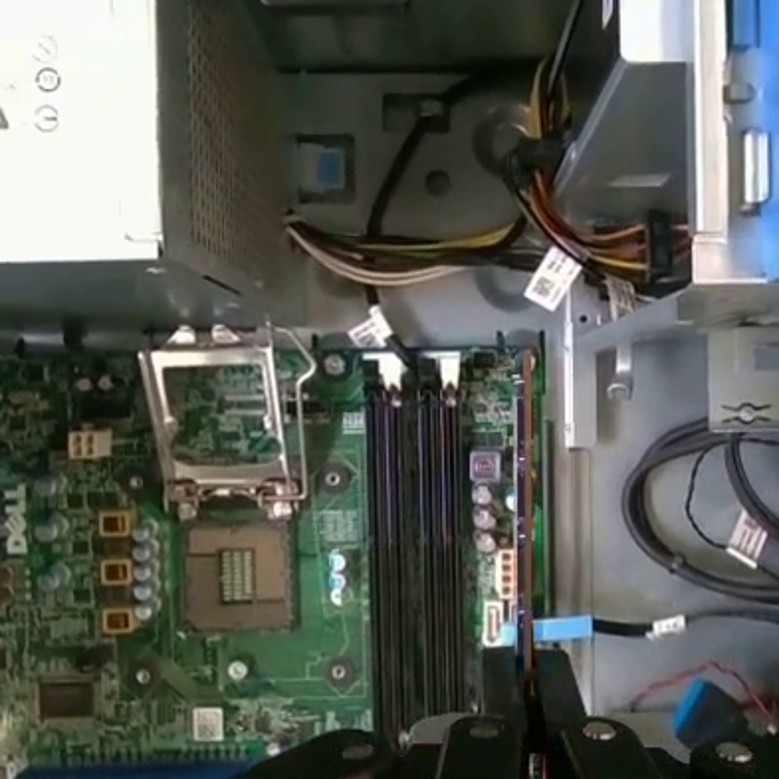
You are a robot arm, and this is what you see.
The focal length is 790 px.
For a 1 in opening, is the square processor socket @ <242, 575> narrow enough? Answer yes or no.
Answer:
No
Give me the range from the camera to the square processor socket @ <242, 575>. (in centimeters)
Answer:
29.9 cm
